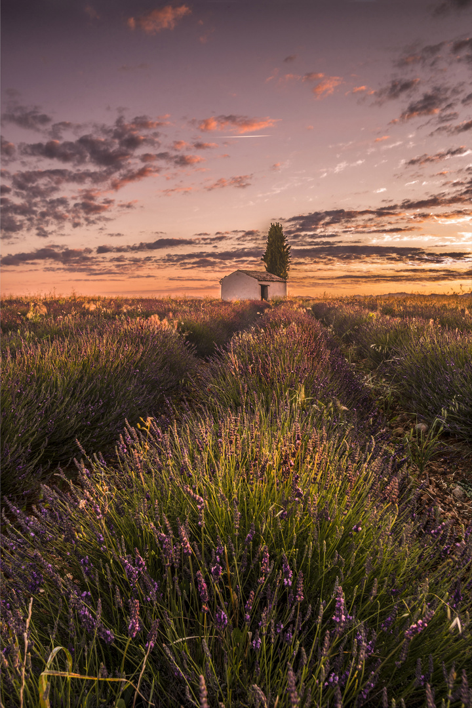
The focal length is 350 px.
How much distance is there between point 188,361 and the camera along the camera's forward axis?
6637 millimetres

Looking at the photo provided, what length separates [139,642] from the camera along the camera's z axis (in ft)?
3.83

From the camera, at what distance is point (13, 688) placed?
1.01 meters

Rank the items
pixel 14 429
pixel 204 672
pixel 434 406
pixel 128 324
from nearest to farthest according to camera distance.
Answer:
pixel 204 672, pixel 14 429, pixel 434 406, pixel 128 324

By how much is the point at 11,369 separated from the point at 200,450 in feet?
8.49

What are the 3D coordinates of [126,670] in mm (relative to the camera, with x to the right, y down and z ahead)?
(-359, 1034, 1155)

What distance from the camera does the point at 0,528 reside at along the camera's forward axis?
249 centimetres

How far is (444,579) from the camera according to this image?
1378mm

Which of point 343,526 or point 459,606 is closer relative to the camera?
point 459,606

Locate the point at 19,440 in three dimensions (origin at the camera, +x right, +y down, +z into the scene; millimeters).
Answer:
(-1796, 714, 2928)

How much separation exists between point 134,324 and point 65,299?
375 inches

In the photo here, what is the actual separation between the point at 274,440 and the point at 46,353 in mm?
3790

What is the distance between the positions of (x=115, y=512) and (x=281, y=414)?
1175 mm

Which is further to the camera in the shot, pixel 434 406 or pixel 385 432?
pixel 434 406

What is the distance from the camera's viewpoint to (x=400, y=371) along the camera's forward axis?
17.0 feet

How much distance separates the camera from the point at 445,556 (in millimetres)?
1651

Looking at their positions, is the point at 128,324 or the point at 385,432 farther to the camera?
the point at 128,324

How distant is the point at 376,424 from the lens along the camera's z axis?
3340mm

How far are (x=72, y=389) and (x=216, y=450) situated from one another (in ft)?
7.89

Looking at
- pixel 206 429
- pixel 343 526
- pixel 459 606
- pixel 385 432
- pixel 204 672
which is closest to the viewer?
pixel 204 672

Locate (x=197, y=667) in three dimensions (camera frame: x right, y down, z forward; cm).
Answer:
(-11, 90, 101)

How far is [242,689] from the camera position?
1043 mm

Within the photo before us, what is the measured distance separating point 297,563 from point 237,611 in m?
0.32
